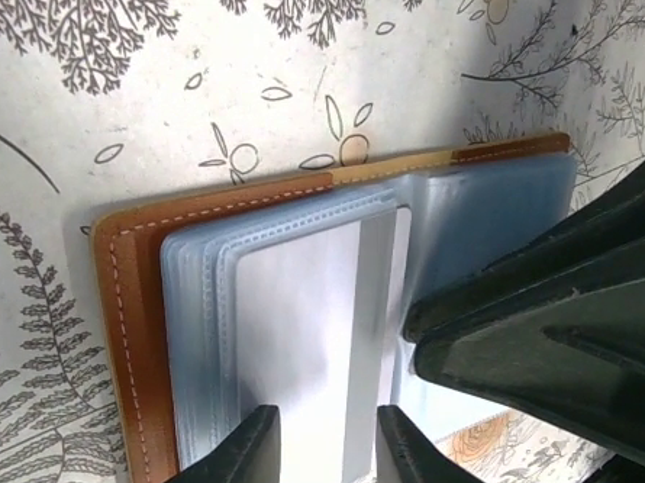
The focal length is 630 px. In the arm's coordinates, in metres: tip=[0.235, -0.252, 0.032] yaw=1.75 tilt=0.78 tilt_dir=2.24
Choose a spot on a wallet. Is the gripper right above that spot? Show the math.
Wallet: at (132, 231)
Where the gripper would land: (298, 388)
Gap right in the picture ≈ -0.033 m
Gap up in the picture ≈ 0.049 m
Picture right, in the arm's axes = (cos(yaw), sin(yaw)) = (cos(1.75), sin(1.75)) = (-0.178, 0.984)
Picture up, in the arm's axes = (-sin(yaw), cos(yaw)) = (-0.984, -0.178)
Move = gap right · picture right + gap up · picture up = -0.033 · (-0.178, 0.984) + 0.049 · (-0.984, -0.178) = (-0.042, -0.041) m
Goal = tip + move = (0.235, -0.252) + (-0.042, -0.041) = (0.193, -0.293) m
Distance to move = √((-0.042)² + (-0.041)²) = 0.059 m
Lined up (within 0.02 m)? 0.059 ≥ 0.02, so no
